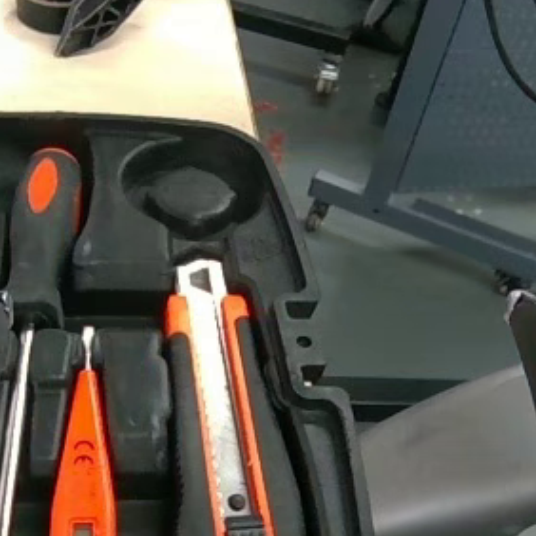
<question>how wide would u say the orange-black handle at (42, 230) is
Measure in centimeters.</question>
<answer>2.3 cm.</answer>
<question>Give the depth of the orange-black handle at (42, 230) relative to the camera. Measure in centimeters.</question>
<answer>27.4 cm.</answer>
